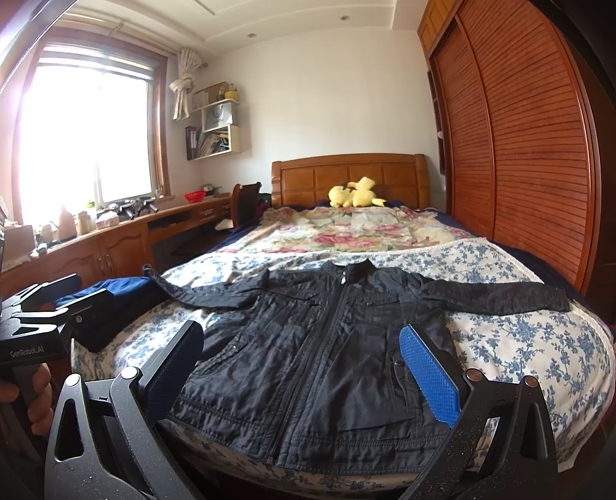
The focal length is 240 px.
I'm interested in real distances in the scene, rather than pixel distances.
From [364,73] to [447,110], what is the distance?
922 millimetres

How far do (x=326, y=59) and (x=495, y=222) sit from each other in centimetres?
210.5

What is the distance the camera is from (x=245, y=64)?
190.5 centimetres

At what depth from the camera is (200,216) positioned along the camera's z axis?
1.837 m

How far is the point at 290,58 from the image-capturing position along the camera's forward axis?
5.939 ft

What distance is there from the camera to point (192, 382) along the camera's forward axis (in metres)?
0.316

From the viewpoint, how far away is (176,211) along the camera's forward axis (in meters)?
1.528

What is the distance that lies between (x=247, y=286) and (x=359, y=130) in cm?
188.8

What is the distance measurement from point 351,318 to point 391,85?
2231 mm

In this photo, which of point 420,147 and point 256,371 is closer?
point 256,371

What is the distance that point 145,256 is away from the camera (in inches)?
49.08

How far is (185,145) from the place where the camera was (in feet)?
6.773

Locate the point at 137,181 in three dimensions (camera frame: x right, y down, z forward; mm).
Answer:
(-1452, -650, 1657)

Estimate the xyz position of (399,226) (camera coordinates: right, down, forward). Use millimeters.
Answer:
(619, -180, 1408)

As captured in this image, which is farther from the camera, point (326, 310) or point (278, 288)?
point (278, 288)

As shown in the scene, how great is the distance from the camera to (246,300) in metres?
0.620

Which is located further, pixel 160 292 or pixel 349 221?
pixel 349 221

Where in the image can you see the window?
(85, 139)
